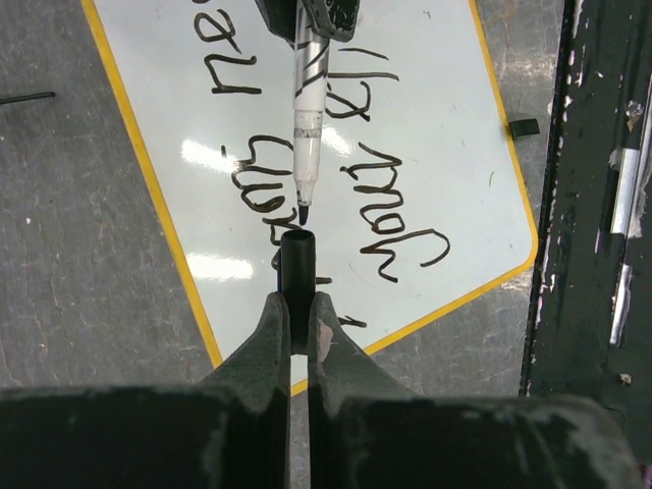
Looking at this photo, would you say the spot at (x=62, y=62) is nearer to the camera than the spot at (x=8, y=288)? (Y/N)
Y
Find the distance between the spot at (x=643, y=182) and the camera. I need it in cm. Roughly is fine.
37cm
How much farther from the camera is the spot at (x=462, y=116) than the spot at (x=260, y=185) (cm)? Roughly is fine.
7cm
